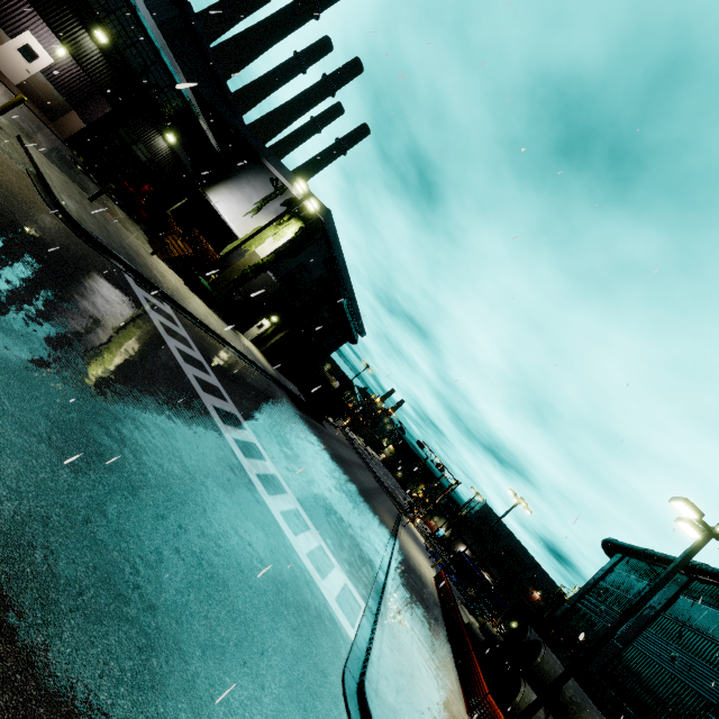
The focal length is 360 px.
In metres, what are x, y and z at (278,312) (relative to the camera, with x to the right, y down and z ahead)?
(-7.17, -4.10, 31.64)

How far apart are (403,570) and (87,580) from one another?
19.6 meters

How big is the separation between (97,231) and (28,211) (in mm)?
3664

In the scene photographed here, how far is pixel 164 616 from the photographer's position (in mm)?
4676

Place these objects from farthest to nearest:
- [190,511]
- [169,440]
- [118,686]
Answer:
[169,440] → [190,511] → [118,686]

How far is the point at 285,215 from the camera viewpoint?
25.6 m

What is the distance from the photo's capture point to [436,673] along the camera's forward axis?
1223 centimetres

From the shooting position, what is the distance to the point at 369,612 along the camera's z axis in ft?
36.8

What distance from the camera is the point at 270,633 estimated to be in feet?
20.8

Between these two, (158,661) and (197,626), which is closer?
(158,661)

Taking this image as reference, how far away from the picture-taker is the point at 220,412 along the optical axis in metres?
12.3

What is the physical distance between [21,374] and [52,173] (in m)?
12.8

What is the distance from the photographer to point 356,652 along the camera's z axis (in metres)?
8.59

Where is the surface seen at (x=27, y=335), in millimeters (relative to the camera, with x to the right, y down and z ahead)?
(-5721, -416, 6195)

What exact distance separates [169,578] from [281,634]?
107 inches

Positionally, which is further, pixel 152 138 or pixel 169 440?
pixel 152 138

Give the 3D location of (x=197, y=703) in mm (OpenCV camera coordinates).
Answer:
(-1909, 4048, 4227)

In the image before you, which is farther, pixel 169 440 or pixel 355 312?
pixel 355 312

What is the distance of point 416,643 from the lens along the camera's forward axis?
1262 centimetres

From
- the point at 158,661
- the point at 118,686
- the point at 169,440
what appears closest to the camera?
the point at 118,686

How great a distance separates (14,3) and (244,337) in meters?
21.6

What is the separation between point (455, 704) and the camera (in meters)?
11.7

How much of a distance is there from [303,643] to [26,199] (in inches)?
540
